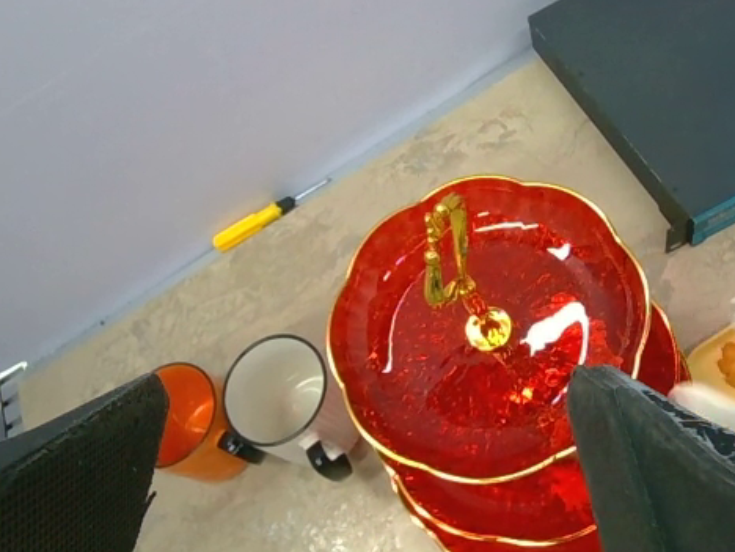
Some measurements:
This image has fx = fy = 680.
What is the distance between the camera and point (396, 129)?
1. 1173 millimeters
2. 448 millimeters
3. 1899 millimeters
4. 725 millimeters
4. 725 millimeters

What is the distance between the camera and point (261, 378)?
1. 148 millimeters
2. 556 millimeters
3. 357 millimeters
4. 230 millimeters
2. 556 millimeters

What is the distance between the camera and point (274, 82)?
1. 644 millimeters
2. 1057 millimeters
1. 644 millimeters

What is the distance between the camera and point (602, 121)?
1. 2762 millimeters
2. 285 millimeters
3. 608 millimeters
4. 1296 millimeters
3. 608 millimeters

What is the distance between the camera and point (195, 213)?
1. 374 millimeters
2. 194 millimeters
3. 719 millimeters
3. 719 millimeters

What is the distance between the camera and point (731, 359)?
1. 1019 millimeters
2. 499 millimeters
2. 499 millimeters

